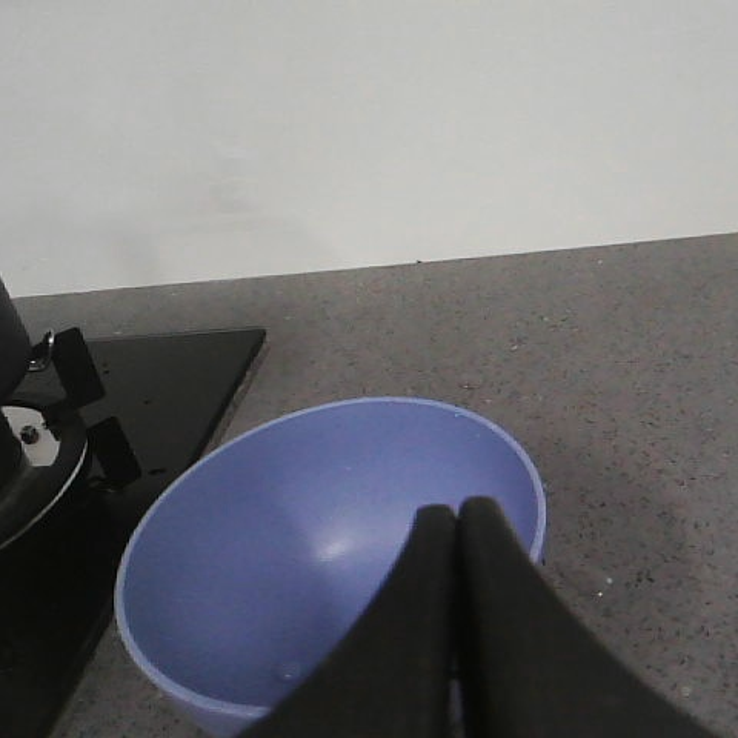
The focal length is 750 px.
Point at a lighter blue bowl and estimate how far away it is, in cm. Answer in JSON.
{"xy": [262, 554], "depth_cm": 32.0}
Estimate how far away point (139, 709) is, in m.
0.298
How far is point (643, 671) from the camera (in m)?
0.284
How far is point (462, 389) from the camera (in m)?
0.462
